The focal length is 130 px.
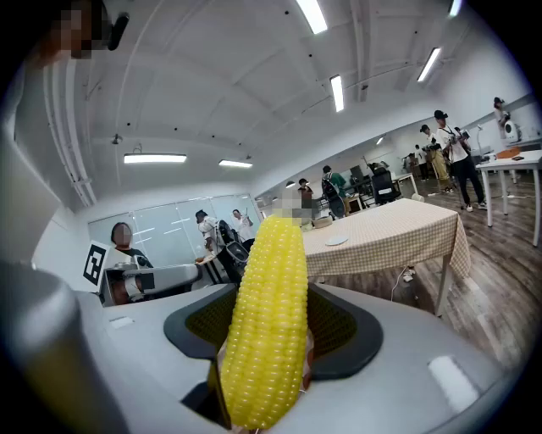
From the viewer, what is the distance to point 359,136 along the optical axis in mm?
3048

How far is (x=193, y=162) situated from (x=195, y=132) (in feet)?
3.677

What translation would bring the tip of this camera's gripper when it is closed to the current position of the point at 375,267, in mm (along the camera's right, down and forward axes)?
(567, 203, 442)

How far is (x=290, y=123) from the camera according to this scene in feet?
12.086

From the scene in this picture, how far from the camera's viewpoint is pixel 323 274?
724 mm

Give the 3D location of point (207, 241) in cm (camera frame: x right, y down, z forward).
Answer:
(-114.2, 39.5, 218.4)

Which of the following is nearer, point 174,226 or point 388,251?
point 388,251

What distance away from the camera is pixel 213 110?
223.2 cm

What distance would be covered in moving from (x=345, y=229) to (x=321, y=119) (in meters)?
4.322

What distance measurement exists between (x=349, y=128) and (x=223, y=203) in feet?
15.739

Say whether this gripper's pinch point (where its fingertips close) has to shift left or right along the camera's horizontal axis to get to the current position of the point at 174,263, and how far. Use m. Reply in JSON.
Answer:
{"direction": "left", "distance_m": 2.212}

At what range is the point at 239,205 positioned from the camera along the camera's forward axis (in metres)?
4.798

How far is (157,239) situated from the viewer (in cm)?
237.9

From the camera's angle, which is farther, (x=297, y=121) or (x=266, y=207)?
(x=266, y=207)

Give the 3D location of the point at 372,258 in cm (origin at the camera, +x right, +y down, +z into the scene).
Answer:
(53.4, 20.3, 55.6)

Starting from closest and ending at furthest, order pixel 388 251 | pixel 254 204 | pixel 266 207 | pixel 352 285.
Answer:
1. pixel 388 251
2. pixel 352 285
3. pixel 254 204
4. pixel 266 207

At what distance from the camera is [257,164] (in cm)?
518.1

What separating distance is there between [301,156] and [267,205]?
2.869m

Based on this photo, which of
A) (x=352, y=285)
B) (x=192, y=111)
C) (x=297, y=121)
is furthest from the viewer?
(x=297, y=121)

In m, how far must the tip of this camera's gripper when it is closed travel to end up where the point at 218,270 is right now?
3.419

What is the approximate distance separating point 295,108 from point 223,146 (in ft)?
7.879

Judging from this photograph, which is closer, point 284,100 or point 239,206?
point 284,100

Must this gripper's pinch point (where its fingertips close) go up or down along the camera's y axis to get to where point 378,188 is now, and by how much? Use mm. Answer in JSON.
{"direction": "up", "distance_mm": 814}

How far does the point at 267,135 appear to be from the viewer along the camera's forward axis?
3.896 metres

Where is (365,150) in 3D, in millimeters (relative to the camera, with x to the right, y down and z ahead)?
(4845, -3532, 5208)

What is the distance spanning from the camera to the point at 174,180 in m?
3.072

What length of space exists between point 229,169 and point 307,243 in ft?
16.039
